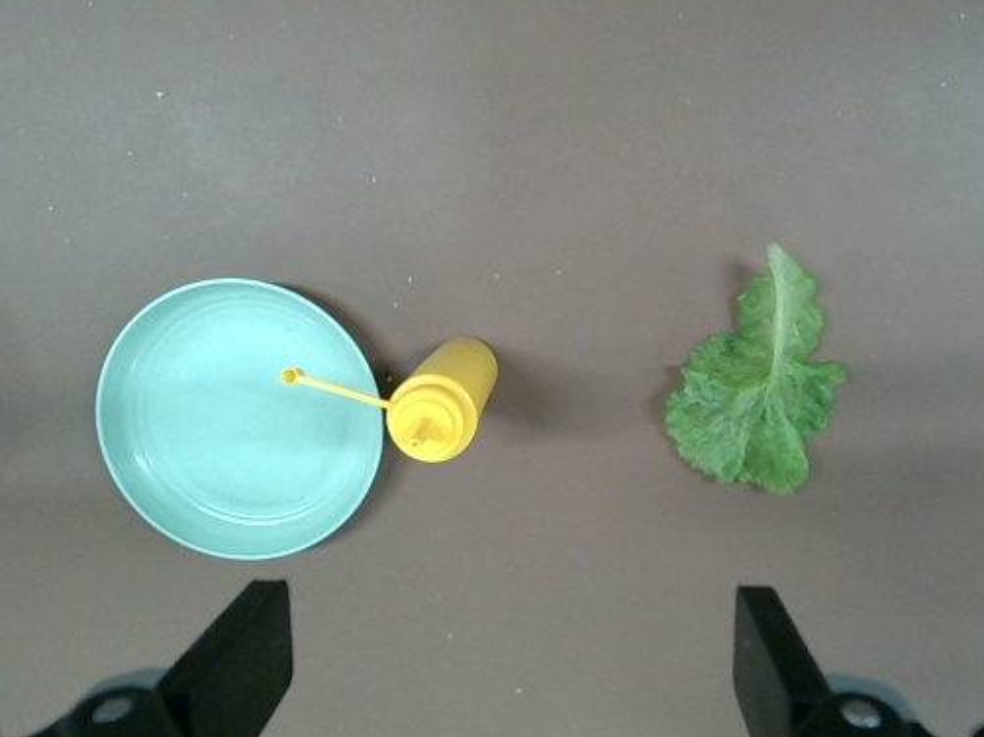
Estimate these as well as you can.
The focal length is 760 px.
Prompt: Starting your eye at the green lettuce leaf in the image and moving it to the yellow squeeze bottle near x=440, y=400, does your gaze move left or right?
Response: left

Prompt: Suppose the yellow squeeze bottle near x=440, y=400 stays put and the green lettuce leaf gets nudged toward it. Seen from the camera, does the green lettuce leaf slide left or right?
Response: left

